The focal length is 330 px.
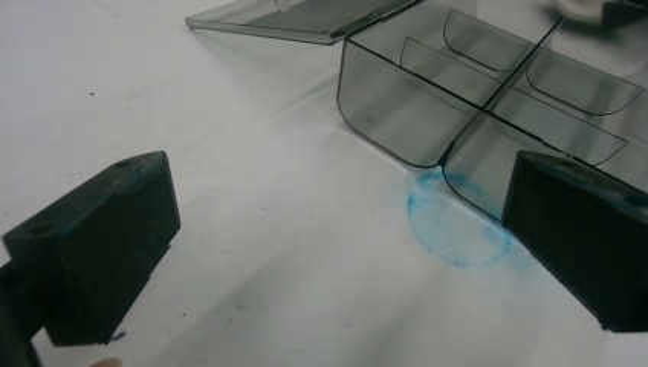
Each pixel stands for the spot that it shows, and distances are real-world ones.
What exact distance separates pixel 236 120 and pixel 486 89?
6.11 inches

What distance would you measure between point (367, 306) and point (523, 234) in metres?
0.060

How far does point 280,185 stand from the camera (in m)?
0.145

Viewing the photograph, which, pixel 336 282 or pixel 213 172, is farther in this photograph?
pixel 213 172

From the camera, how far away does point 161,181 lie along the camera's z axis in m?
0.074

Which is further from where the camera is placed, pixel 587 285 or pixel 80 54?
pixel 80 54

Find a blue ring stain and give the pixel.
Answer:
[457, 233]

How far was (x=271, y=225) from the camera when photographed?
0.434 ft

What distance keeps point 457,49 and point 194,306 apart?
232 mm

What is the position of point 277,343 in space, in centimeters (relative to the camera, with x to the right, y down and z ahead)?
(-1.5, 5.1, 10.6)

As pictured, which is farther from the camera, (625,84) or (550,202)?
(625,84)

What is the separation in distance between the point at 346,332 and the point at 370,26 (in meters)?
0.128

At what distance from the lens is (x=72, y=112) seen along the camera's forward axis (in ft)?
0.520

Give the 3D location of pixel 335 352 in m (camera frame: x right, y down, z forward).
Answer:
(0.004, 0.054, 0.106)

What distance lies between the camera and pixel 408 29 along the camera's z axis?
19.7 centimetres

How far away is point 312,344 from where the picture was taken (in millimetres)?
107

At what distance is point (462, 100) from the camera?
123 mm

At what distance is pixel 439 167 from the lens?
6.38 inches
